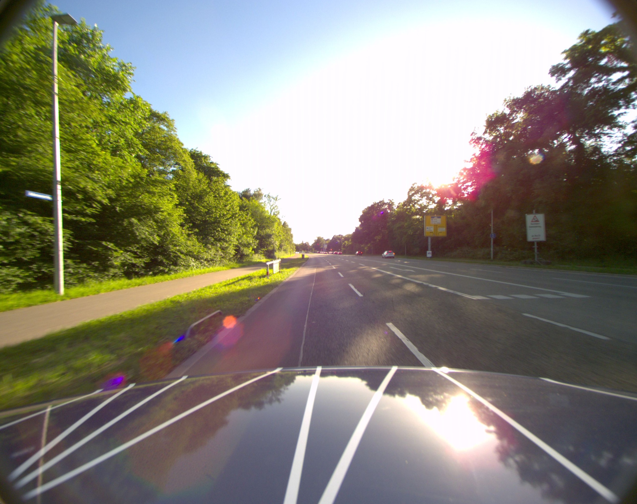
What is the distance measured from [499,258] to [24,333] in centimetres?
3260

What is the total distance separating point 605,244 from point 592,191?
18.0 ft

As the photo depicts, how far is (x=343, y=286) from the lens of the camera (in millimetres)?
10733

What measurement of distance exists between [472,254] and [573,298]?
25.4 m

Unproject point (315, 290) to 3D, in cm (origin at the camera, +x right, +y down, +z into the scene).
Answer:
(-18, 157, 974)

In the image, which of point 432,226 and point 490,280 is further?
point 432,226

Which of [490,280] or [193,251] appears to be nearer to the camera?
[490,280]

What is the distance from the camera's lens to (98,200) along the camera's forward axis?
8.19m

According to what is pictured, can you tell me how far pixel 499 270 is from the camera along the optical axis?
1627 cm

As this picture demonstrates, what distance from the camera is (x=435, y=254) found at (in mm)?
39777

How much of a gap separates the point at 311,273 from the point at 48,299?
12947 mm

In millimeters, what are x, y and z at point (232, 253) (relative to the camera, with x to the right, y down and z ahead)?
(-8508, -80, 21704)

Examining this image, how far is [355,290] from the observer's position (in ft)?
31.6

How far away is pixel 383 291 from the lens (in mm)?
9094

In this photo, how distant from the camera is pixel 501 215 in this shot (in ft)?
93.3

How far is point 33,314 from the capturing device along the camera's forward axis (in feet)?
19.2

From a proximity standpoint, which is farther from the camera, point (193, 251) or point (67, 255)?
point (193, 251)

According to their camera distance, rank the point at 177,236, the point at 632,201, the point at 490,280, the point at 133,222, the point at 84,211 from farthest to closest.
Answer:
the point at 632,201
the point at 177,236
the point at 490,280
the point at 133,222
the point at 84,211

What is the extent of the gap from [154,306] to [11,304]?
11.6ft

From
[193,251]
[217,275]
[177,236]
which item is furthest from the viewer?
[217,275]

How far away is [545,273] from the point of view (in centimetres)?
1366

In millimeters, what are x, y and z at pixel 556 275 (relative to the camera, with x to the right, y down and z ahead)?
(13289, 1197, 12576)

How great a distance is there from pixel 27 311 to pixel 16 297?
6.50 ft
